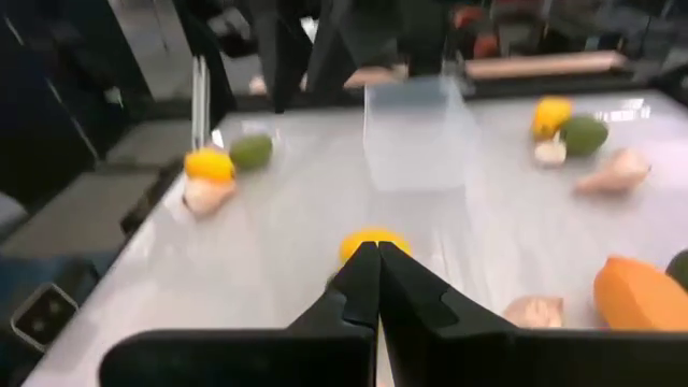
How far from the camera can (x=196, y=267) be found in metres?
0.351

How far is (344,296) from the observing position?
70 mm

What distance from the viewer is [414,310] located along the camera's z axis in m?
0.068

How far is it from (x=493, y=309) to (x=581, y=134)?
0.872 ft

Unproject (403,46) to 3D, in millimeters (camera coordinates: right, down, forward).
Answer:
(90, -235, 551)

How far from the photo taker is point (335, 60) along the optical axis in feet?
0.568

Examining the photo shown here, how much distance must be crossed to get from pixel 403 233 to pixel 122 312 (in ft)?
0.903

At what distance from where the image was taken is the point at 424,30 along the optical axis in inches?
20.41

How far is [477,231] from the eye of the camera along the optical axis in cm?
35.4

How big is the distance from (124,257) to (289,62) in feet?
1.010

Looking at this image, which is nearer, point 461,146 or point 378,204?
point 461,146

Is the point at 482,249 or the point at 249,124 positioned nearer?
the point at 482,249

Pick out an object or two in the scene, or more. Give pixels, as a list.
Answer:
- clear basket [414, 135]

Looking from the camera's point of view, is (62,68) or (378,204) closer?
(378,204)

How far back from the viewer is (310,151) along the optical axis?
0.502 metres

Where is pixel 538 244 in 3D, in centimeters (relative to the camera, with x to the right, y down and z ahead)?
(18.3, 4.7, 33.4)

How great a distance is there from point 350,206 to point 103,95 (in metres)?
0.541

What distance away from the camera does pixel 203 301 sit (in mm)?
317
